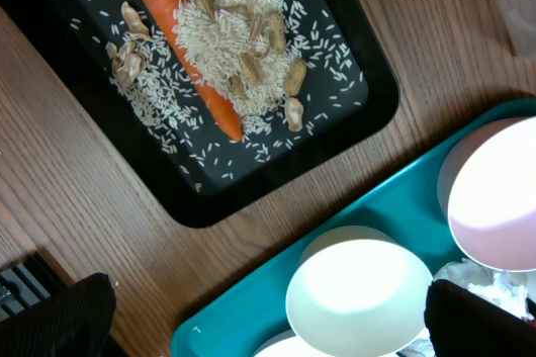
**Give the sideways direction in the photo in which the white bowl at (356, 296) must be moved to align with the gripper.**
left

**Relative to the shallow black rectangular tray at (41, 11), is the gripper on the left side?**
no

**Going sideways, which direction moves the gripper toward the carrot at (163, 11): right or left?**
left

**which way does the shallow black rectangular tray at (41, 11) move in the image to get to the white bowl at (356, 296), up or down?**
down

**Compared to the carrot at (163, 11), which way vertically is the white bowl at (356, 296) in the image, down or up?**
down

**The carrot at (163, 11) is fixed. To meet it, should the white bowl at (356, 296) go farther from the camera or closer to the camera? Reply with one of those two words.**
closer

